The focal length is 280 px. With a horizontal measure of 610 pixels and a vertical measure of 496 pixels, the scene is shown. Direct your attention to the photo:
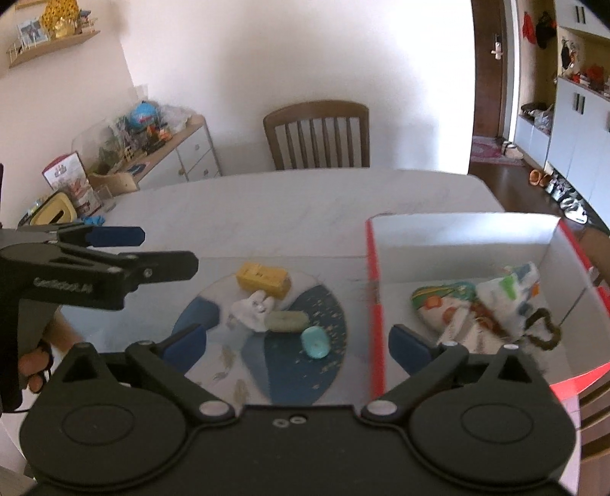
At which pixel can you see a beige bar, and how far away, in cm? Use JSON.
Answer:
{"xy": [286, 321], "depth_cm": 33.9}

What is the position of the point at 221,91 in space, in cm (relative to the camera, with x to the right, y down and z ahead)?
(-36.1, -78.7, 112.2)

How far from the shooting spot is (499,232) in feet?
0.970

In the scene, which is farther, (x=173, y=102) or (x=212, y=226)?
(x=173, y=102)

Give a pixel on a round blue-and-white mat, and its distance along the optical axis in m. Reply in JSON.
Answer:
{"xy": [301, 374], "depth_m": 0.305}

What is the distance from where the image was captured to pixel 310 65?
100.0 centimetres

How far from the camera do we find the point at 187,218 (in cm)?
60.0

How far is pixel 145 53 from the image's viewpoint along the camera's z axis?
3.150 ft

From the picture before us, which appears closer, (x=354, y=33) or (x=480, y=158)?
(x=354, y=33)

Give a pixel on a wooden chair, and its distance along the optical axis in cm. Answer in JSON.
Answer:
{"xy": [317, 134], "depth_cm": 117.9}

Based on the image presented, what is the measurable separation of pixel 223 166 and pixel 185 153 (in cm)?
33.4

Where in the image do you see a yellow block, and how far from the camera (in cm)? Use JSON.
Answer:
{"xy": [263, 279], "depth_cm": 38.1}

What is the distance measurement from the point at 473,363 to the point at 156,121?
144.0cm

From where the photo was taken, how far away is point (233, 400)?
0.292 metres

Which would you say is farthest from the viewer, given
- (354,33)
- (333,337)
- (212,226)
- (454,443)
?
(354,33)

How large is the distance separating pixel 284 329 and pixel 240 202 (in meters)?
0.354

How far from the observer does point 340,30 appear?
0.869 meters

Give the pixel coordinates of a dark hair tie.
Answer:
(545, 332)

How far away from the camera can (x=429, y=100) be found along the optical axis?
40.19 inches

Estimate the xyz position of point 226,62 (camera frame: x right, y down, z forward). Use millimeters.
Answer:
(-326, -888, 1014)

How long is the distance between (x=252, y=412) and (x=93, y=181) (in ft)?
3.568

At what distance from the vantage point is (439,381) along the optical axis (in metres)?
0.067
